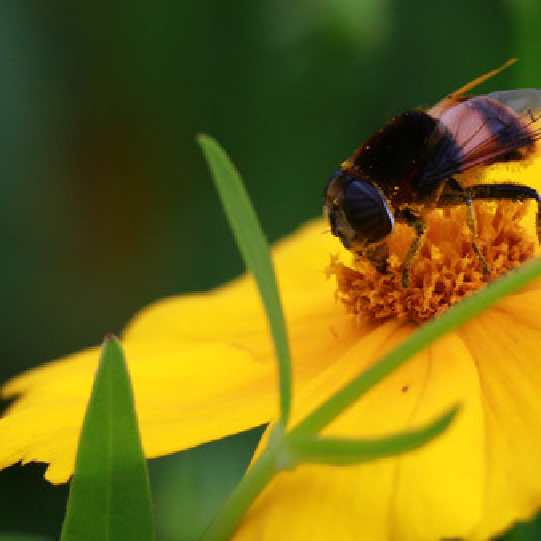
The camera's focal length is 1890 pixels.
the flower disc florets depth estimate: 9.1cm.
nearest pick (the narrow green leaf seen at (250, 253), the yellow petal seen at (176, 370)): The narrow green leaf.
